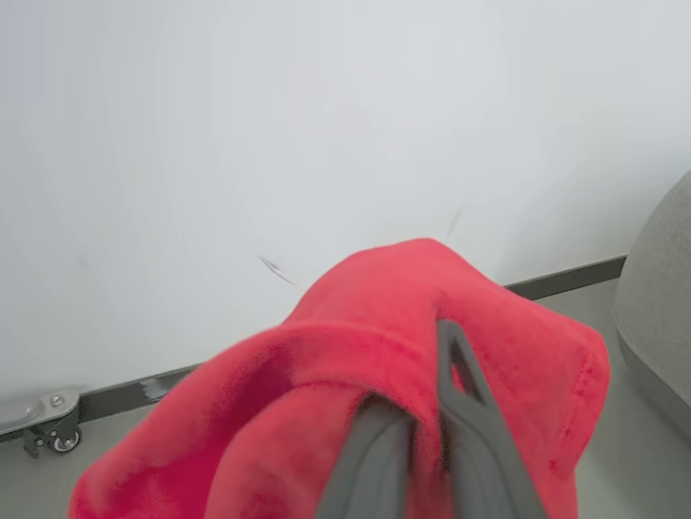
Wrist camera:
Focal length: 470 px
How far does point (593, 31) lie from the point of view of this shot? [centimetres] 58.4 centimetres
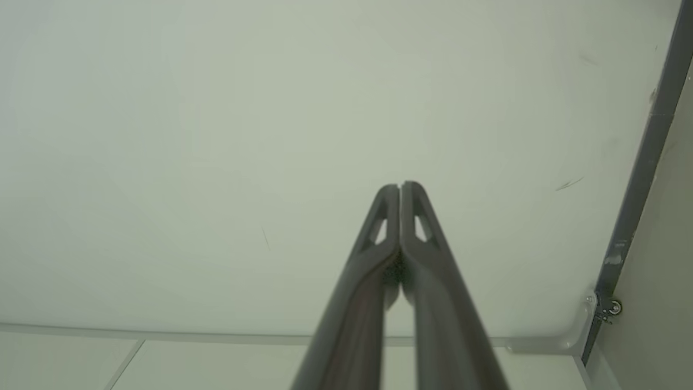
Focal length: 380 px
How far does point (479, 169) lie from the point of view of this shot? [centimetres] 79.3 centimetres
